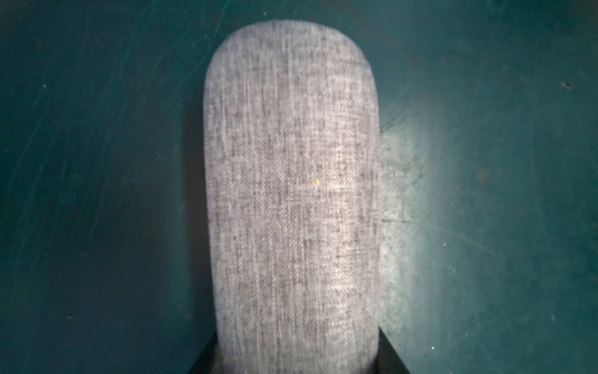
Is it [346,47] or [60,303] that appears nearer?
[346,47]

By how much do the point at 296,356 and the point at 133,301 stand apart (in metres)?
0.082

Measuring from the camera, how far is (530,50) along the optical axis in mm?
111

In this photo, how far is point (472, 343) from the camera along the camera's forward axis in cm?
11.0

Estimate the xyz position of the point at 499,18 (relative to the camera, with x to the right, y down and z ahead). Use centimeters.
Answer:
(10.6, -8.9, 11.0)

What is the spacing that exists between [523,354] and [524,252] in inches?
2.04

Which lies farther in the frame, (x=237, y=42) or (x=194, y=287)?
(x=194, y=287)

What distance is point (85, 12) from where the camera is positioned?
93 mm

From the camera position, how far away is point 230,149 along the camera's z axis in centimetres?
6.2

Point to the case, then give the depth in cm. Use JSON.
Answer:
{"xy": [291, 194], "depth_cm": 6.1}

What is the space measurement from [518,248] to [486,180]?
0.039m

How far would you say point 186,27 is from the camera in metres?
0.096

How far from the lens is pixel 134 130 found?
0.095 m

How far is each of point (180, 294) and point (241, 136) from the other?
7.8cm

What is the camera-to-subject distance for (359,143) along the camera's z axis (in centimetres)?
6.4

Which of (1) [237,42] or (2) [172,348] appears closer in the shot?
(1) [237,42]

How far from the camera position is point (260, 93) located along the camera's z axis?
0.200ft

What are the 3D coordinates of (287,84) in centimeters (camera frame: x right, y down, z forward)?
(-0.2, -3.1, 6.1)
